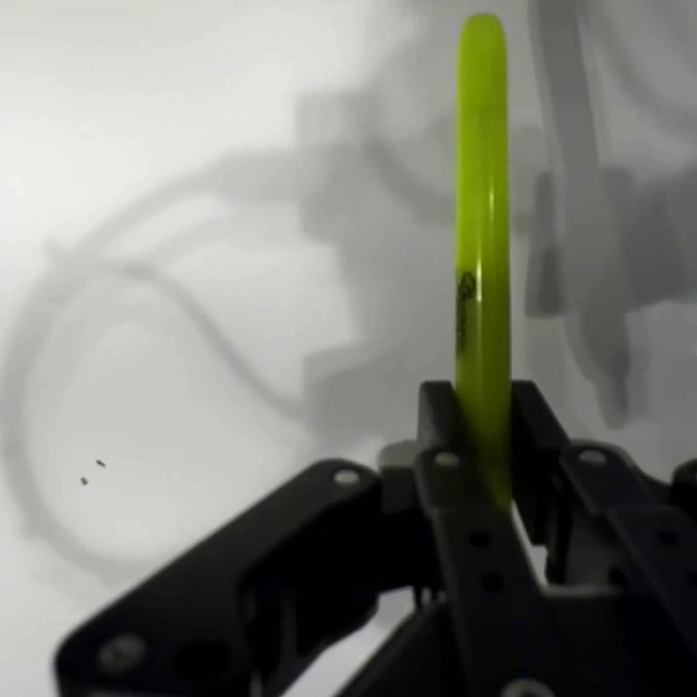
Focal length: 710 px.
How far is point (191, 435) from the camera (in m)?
0.247
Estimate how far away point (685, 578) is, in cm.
9.0
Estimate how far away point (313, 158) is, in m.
0.213
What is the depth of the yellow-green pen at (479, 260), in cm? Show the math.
Actual span ≈ 1.1 cm
Edge pixels: (457, 260), (508, 260)
Span in pixels = 508 - 457 = 51 px
Depth = focal length * actual span / span in pixels = 710 * 1.1 / 51 = 15.3 cm
